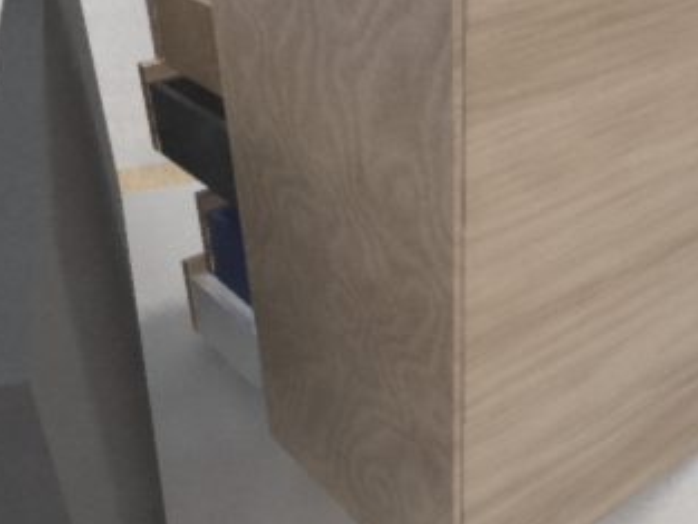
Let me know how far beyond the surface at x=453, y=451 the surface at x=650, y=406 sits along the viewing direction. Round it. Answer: About 11 cm.
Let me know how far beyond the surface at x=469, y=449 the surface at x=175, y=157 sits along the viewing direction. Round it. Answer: About 25 cm.
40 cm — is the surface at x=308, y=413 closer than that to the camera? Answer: No.
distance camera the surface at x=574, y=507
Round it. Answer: About 63 cm.
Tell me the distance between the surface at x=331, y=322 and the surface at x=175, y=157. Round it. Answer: About 26 cm.
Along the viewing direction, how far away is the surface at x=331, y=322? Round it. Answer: About 60 cm.
